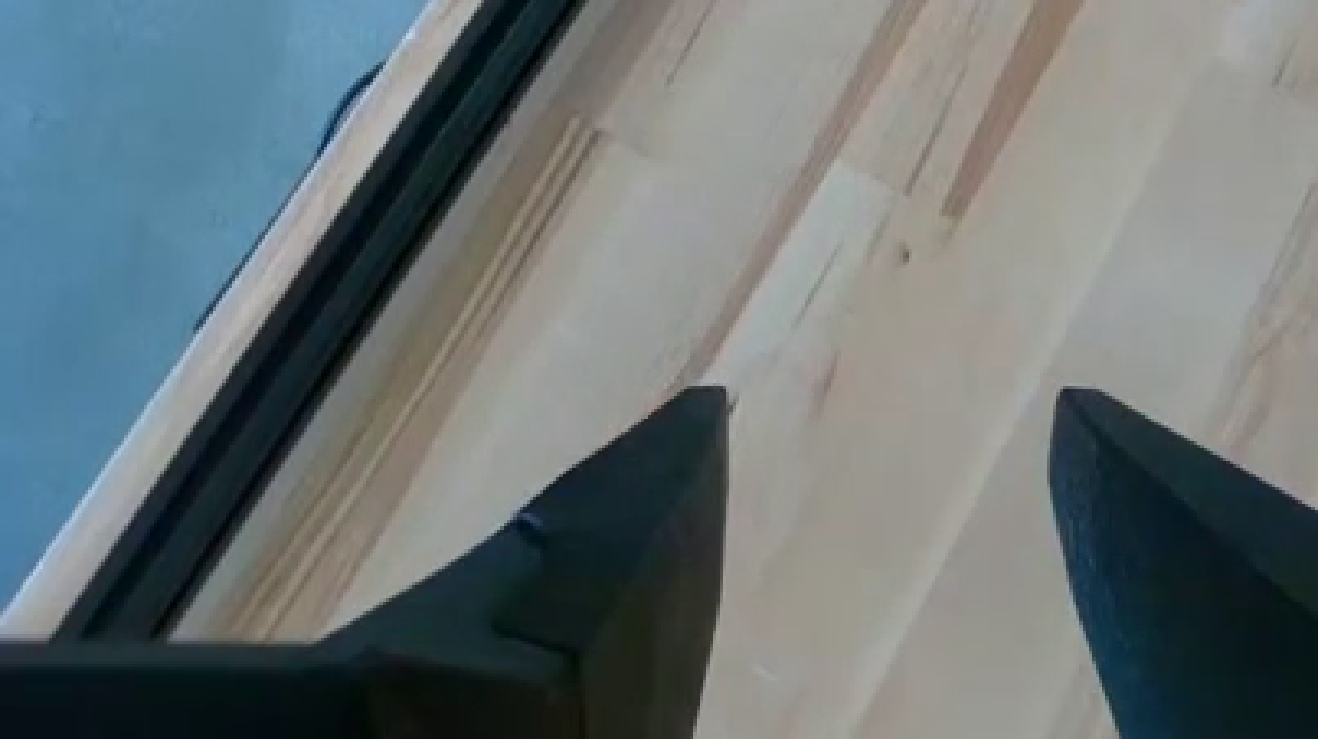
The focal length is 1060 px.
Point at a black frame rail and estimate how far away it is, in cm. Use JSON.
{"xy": [335, 295], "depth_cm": 31.4}
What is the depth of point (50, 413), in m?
1.177
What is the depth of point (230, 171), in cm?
123.2
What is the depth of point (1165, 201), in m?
0.329
